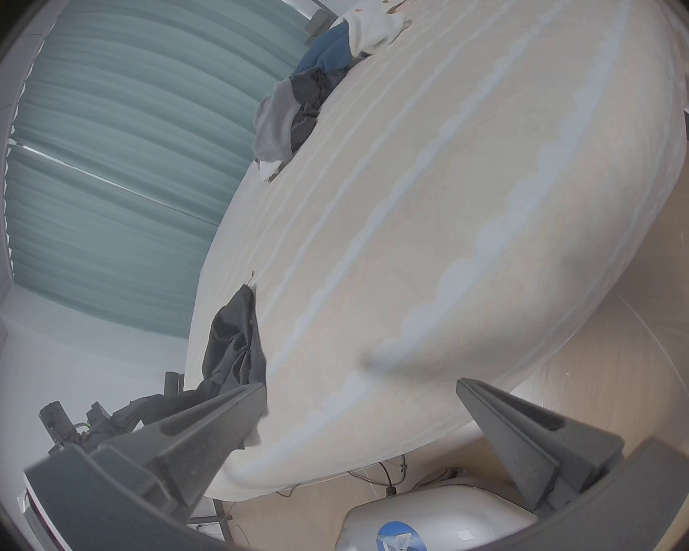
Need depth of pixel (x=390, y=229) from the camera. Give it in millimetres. 138mm
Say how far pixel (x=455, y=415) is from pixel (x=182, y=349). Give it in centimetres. 295.7cm
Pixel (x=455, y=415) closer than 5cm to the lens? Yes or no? No
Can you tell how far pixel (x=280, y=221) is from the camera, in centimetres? 31.6cm
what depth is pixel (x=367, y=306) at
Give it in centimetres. 13.4cm
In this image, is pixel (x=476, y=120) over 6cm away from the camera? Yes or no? Yes
